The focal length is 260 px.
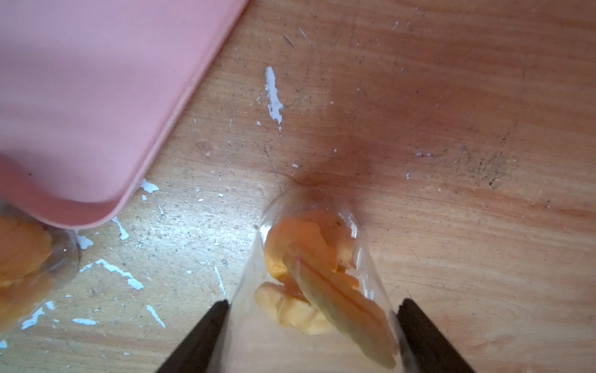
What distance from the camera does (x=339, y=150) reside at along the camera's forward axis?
0.493ft

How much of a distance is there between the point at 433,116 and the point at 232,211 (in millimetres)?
132

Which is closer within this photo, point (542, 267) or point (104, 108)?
point (104, 108)

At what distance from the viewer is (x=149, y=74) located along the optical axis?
138mm

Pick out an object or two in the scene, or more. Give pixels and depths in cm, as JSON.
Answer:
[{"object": "upright jar", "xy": [311, 198], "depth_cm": 15.8}]

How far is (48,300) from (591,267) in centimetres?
36.9

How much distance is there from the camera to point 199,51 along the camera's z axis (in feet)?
0.440

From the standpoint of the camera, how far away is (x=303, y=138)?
0.149 meters

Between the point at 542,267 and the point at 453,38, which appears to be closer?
the point at 453,38

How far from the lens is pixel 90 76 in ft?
0.456

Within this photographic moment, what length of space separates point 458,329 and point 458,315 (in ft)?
0.036

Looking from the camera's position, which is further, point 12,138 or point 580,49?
point 12,138

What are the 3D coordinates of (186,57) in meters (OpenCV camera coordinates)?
(-0.058, -0.063, 0.135)

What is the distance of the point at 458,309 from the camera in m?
0.183

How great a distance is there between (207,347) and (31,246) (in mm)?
136

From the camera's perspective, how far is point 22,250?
0.478 ft

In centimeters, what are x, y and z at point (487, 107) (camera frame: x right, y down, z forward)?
(11.2, -4.4, 14.1)

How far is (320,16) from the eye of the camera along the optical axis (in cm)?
12.9
